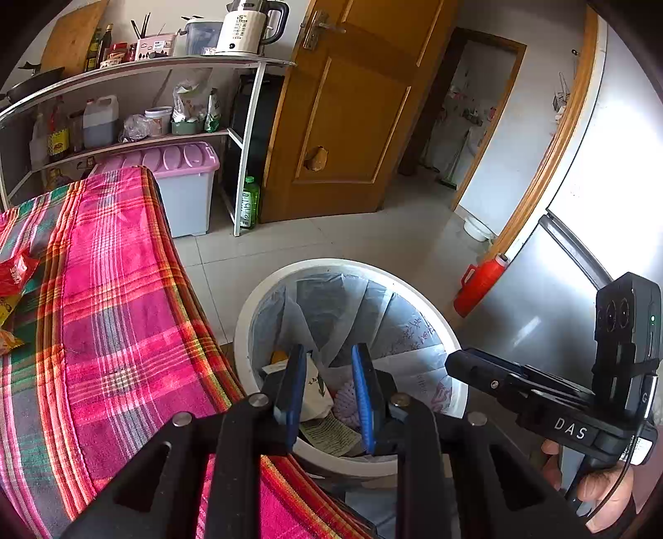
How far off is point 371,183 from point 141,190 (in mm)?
1290

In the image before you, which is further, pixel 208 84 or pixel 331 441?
pixel 208 84

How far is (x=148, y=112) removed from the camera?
651 mm

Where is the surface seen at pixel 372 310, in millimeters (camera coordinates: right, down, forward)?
(61, 34, 342)

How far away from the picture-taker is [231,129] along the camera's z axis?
2.975 feet

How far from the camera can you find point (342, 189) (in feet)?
4.145

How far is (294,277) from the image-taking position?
0.921 ft

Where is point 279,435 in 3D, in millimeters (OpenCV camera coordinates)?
(-15, 47, 69)

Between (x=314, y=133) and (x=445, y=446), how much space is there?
1.112 m

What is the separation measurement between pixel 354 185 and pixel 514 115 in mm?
1697

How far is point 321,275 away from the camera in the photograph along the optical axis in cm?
30.5

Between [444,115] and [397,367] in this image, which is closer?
[397,367]

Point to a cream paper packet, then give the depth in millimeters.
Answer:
(315, 389), 286 millimeters

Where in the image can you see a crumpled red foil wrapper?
[16, 272]

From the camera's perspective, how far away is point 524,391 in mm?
98

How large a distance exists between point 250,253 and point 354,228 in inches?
24.00

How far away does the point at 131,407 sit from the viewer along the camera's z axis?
0.326 feet

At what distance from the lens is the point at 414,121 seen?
114.7cm

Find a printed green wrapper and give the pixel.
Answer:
(331, 433)

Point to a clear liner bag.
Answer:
(268, 302)

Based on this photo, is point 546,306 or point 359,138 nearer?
point 546,306
